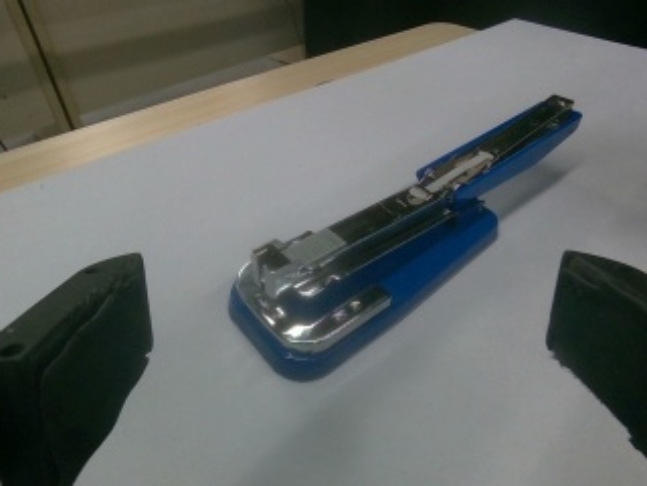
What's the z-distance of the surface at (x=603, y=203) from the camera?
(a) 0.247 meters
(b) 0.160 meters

(a)

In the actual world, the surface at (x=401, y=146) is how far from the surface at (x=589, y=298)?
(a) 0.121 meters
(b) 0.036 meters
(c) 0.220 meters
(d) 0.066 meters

(c)

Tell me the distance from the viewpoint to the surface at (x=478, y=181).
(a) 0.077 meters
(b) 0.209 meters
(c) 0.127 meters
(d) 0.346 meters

(b)

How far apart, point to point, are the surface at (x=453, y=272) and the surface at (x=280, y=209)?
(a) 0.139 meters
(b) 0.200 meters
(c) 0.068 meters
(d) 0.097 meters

(d)

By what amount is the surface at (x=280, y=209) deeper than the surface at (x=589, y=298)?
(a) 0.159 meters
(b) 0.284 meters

(a)

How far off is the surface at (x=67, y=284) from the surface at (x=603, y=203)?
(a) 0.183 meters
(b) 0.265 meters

(b)

